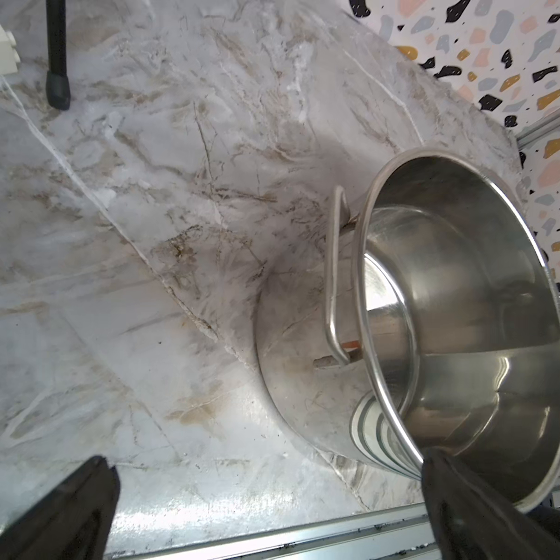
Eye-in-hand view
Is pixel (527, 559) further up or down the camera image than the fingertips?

down

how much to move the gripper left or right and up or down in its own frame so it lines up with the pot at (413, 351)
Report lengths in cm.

18.9 cm to the right / 16.4 cm down

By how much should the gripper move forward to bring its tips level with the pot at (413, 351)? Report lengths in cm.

27.2 cm

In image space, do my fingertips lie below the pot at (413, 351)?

yes

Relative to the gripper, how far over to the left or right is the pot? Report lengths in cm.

18.9 cm to the right

